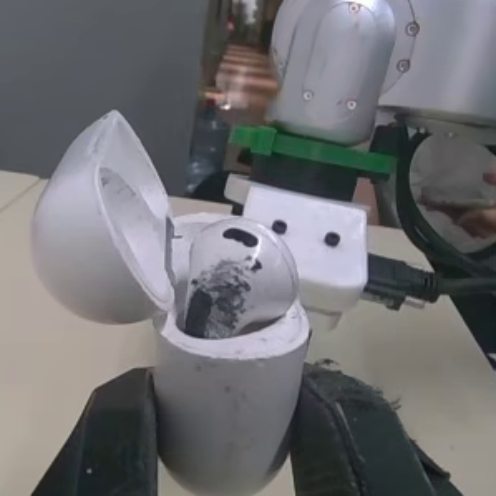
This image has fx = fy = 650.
- Measure the width of the white earbud from the image. Report lengths in cm. Number only.
= 1.3
- Need to know how long the lid is before moving on. Report lengths in cm. Number only.
= 2.7
- Tell me how far it is between the lid located at x=102, y=228 and the white earbud located at x=243, y=266. Report lengths in cm. Number only.
= 1.8
